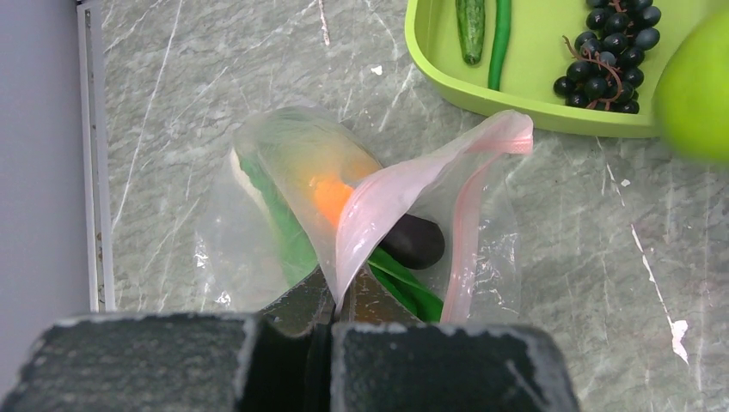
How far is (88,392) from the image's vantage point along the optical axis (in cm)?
3.0

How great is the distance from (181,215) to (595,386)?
417 mm

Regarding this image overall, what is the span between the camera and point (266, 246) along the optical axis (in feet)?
1.133

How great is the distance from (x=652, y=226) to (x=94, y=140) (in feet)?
1.958

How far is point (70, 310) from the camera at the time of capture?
1.319 ft

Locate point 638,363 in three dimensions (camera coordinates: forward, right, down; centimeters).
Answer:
(29.8, 22.3, 12.6)

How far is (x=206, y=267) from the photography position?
37.3 centimetres

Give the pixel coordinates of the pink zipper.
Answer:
[468, 215]

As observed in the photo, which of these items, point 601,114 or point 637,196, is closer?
point 601,114

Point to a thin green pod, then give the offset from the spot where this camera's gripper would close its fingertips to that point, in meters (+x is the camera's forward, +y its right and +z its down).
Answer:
[501, 39], offset (0.209, 0.141, -0.183)

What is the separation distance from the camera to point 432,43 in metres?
0.369

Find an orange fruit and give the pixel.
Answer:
(331, 197)

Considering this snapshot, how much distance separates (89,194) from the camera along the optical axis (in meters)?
0.437

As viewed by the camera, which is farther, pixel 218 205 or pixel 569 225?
pixel 218 205

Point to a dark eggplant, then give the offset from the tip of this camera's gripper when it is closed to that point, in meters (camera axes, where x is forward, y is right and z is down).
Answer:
[415,243], offset (0.115, 0.043, 0.007)

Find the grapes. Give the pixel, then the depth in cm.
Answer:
(611, 56), 31.0 cm

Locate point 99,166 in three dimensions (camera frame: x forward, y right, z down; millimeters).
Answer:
(432, -311, -50)

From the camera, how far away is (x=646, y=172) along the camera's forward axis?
12.89 inches

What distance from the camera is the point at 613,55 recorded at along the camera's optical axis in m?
0.312

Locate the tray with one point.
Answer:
[516, 106]

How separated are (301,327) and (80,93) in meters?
0.568

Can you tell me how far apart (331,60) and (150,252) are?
28.2cm

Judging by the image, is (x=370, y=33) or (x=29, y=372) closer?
(x=29, y=372)
